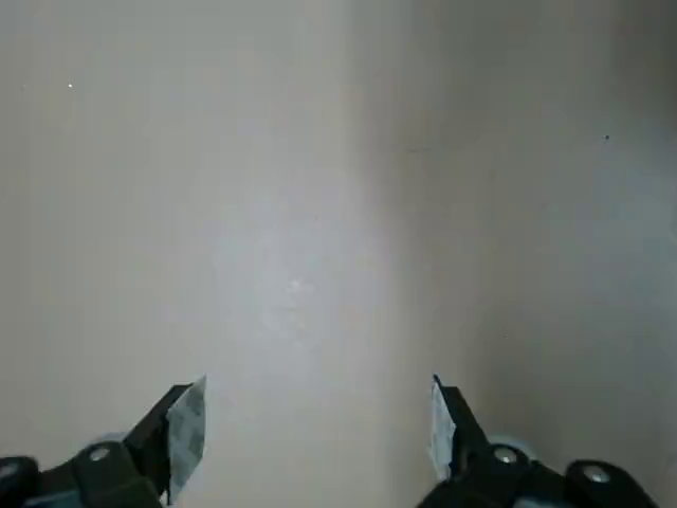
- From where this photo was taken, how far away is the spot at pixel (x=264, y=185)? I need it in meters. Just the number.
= 0.438
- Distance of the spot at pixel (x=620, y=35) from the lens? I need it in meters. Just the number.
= 0.383
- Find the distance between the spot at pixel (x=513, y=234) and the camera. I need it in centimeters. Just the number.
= 43.5
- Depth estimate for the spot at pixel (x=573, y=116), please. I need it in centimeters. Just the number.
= 40.3
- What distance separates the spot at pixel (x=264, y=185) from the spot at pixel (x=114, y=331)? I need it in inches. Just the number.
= 10.2
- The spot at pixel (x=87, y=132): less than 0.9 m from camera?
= yes
